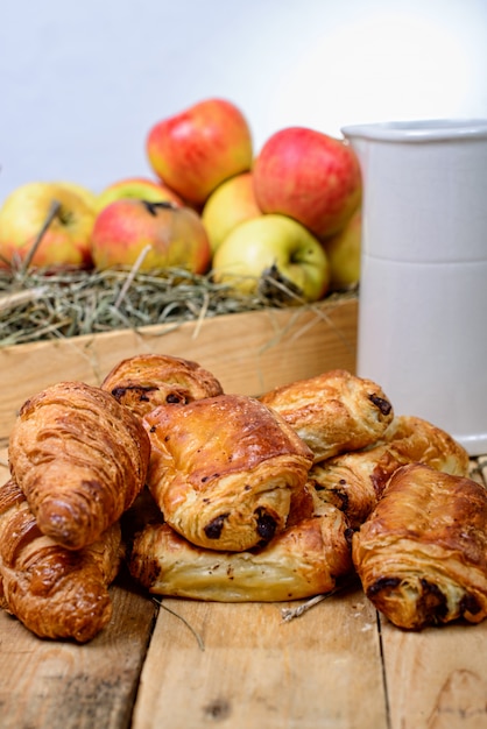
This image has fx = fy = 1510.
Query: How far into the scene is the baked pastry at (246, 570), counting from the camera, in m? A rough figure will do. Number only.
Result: 0.67
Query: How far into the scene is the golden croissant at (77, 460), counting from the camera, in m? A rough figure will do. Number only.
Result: 0.65
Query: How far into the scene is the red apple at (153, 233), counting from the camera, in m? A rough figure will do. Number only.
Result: 1.00
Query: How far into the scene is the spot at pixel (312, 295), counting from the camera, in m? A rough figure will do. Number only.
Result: 1.00
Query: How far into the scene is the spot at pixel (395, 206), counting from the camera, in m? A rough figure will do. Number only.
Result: 0.84
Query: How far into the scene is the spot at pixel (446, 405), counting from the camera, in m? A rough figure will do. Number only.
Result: 0.85
